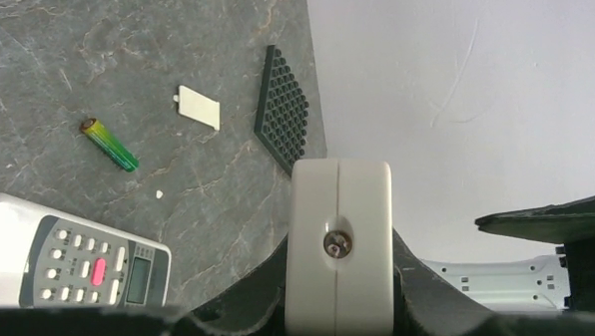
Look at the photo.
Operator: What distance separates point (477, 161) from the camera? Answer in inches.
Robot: 29.6 in.
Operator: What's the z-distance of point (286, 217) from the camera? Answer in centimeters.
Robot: 56.2 cm.
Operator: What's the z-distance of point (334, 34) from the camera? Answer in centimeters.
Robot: 77.7 cm.
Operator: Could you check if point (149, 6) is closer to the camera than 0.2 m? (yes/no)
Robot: No.
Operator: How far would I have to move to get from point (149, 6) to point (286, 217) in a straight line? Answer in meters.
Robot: 0.309 m.
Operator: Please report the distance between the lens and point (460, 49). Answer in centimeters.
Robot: 71.5 cm.
